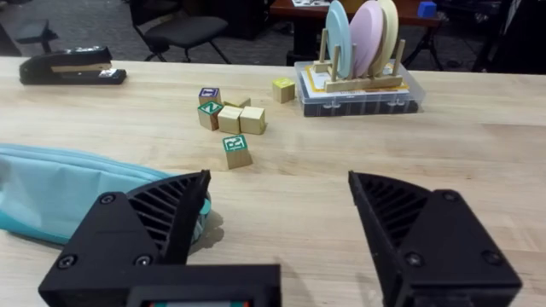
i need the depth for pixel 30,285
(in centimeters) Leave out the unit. 29.2
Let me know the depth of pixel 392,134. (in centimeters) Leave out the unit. 46.8
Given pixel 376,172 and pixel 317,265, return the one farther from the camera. pixel 376,172
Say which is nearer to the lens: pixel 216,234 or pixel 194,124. pixel 216,234
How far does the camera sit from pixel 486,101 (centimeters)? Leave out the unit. 54.1
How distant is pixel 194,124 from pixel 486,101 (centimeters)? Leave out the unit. 49.7
